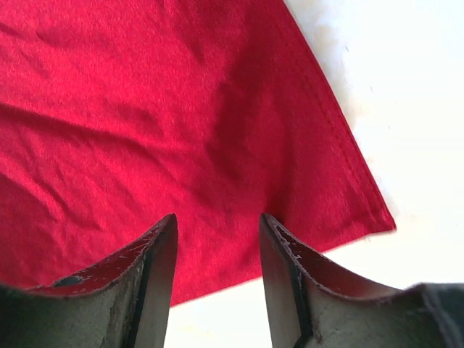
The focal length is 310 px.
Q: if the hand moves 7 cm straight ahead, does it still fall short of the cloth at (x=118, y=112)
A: Nope.
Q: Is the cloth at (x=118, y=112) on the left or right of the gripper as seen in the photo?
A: Left.
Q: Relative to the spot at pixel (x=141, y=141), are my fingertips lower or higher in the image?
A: Lower.
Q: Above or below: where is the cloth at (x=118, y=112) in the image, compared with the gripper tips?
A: Above.
